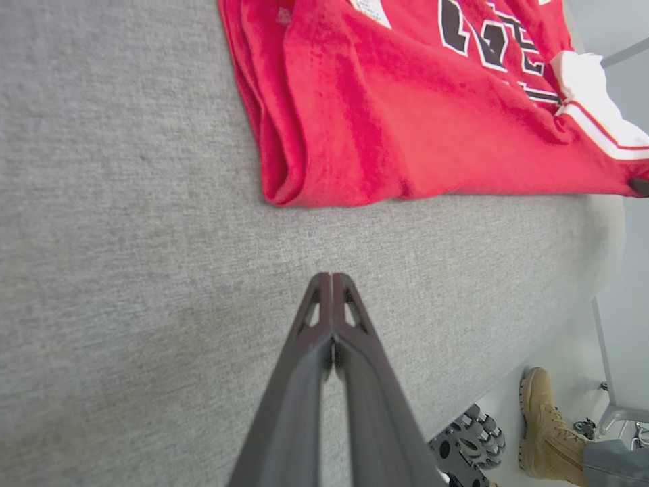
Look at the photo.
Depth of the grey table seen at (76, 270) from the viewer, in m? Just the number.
0.093
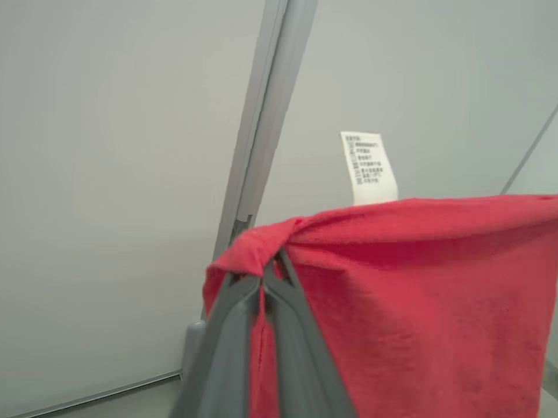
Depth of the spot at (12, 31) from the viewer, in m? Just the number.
0.245
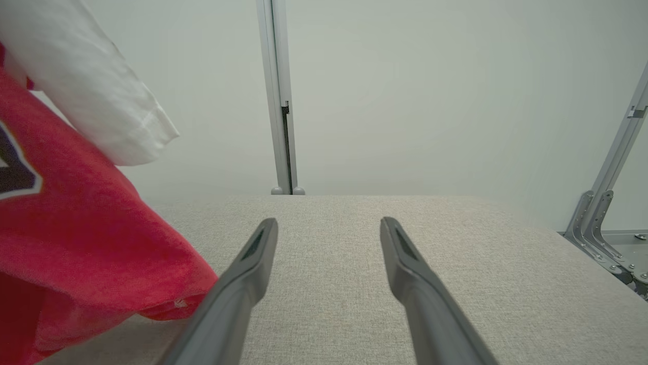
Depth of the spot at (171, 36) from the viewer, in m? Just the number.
0.686
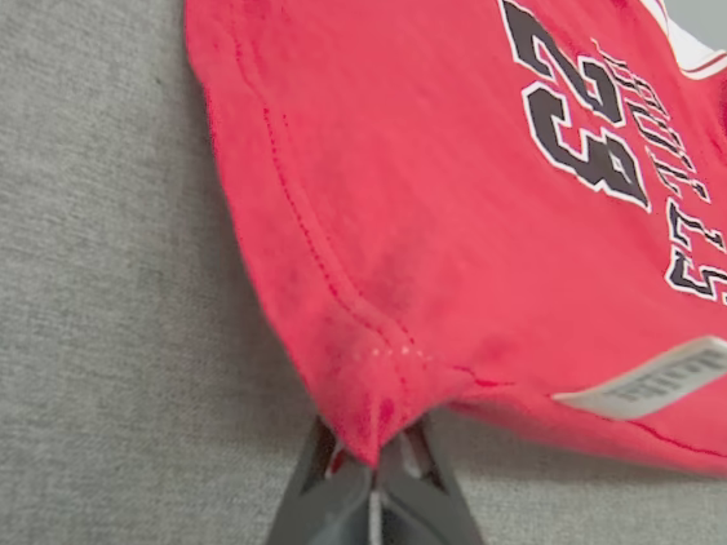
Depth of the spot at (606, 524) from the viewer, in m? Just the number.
0.196
